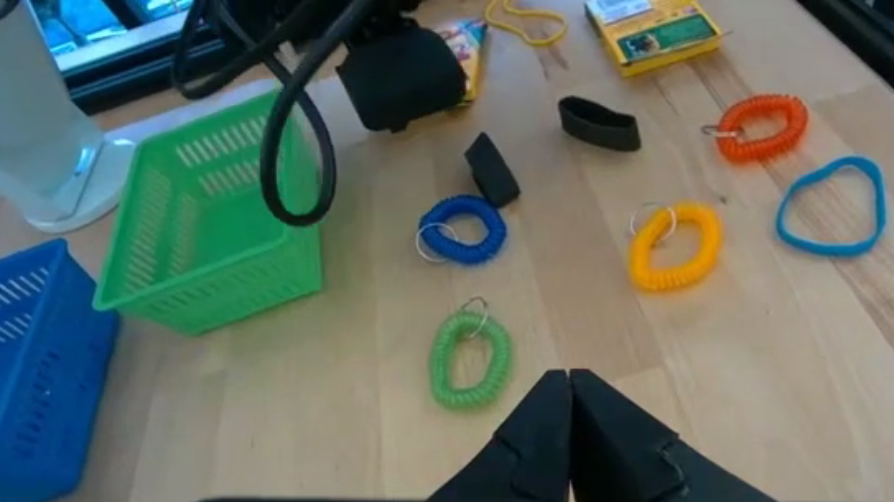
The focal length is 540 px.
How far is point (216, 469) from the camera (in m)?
0.273
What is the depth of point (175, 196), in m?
0.378
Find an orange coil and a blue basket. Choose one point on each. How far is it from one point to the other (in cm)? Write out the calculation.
Orange coil: pixel (743, 150), depth ~ 30.4 cm
Blue basket: pixel (46, 336), depth ~ 28.5 cm
Gap in the image plane ~ 39.8 cm
Depth gap = 30.4 - 28.5 = 1.9 cm
Distance = sqrt(gap in the image plane**2 + depth gap**2) = sqrt(39.8**2 + 1.9**2) = 39.8 cm
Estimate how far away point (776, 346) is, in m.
0.242
